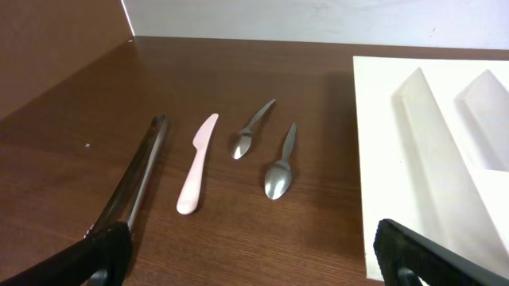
Does the direction the gripper faces take it within 4 centimetres of the large metal spoon at (242, 143)?
no
Tell me how far the end effector's fingertips are from the pink plastic knife at (189, 193). (Unit: cm) Just the number.
19.6
How far is the large metal spoon at (242, 143) in front of your fingers, counting only the gripper's forward direction, in cm? Just the number.
22.0
